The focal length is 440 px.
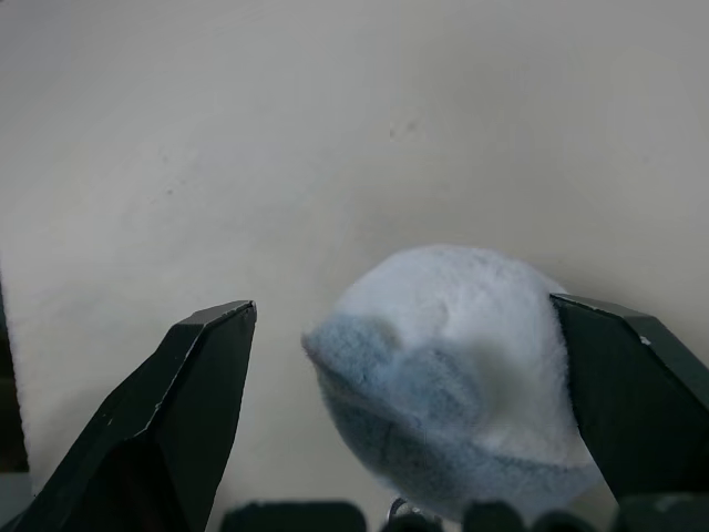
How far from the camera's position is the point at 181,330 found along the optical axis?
0.08 metres

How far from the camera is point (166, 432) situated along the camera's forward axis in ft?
0.20

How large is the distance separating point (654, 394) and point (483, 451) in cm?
3.0

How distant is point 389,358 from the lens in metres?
0.08

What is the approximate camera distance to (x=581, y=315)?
84 mm

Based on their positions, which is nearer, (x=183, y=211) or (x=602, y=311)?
(x=602, y=311)

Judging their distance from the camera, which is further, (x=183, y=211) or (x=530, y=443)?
(x=183, y=211)

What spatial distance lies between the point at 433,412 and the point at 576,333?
0.03 metres

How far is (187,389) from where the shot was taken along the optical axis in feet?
0.22

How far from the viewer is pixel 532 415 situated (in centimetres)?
8.3

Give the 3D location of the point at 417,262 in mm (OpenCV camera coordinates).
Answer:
(15, -1, 99)

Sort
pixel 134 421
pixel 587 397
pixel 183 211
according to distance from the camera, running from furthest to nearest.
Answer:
pixel 183 211
pixel 587 397
pixel 134 421

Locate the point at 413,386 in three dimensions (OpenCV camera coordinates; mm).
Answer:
(12, 22, 78)

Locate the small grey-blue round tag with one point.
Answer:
(443, 366)

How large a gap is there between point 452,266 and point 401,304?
15 millimetres

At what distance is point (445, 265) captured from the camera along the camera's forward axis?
96 millimetres

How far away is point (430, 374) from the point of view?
78 mm
